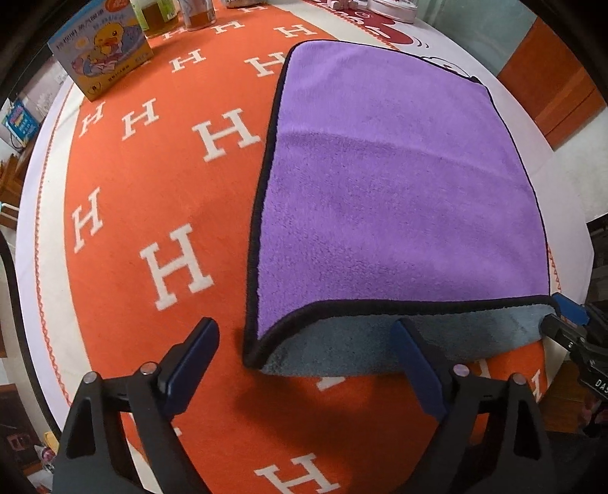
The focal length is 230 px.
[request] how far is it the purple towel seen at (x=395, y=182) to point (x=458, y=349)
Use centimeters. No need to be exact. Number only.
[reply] 12
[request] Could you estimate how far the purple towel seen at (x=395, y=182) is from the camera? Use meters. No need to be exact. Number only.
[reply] 0.15
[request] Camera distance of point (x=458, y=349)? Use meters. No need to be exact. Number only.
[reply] 0.12
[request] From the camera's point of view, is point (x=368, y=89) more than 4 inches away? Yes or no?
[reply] Yes
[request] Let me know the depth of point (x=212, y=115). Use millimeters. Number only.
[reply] 165
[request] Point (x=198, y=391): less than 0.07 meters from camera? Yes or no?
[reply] No
